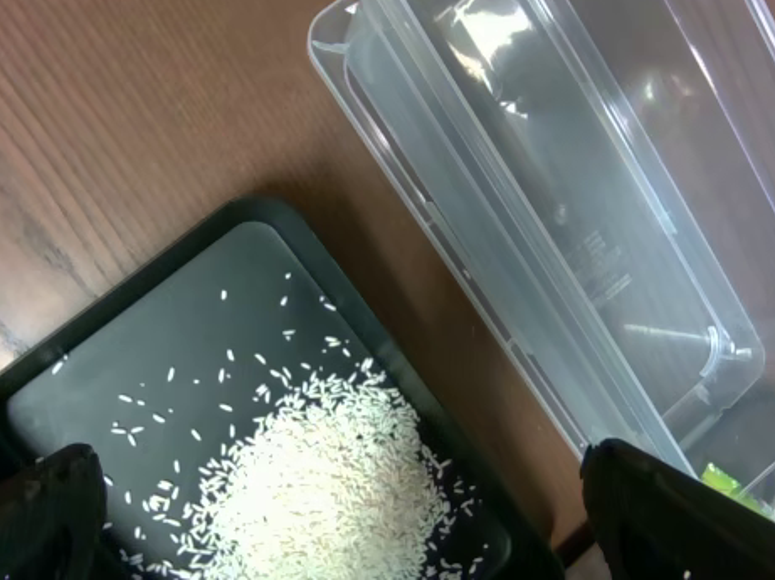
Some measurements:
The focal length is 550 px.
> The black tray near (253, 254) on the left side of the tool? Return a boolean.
True
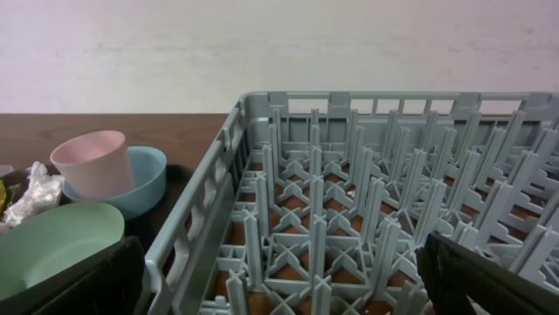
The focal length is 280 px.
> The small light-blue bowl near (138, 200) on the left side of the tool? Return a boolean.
True
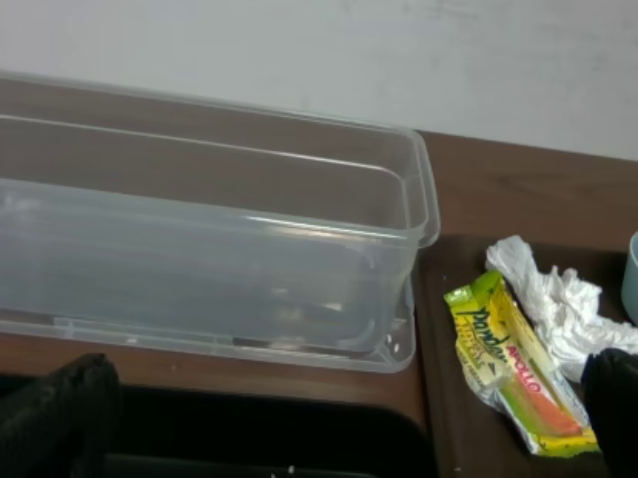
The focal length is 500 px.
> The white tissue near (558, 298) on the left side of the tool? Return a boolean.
False
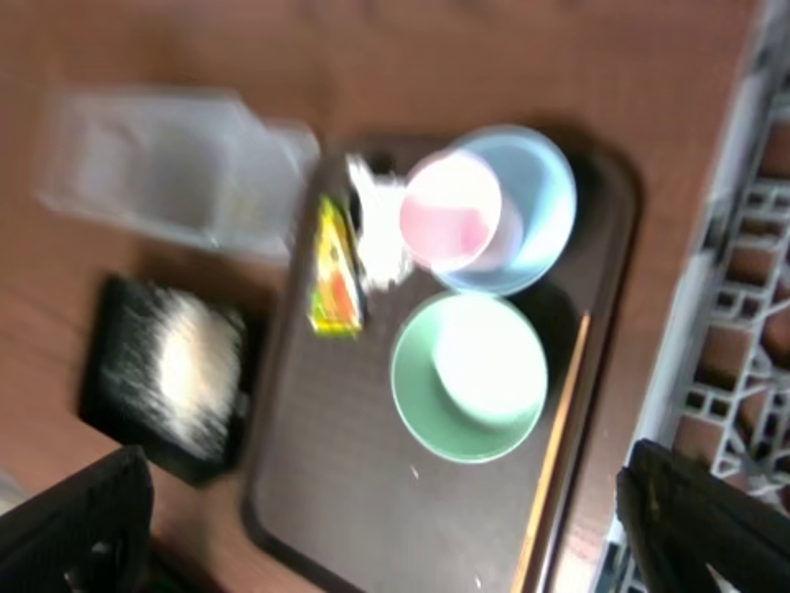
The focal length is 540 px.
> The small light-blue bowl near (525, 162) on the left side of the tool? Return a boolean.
False
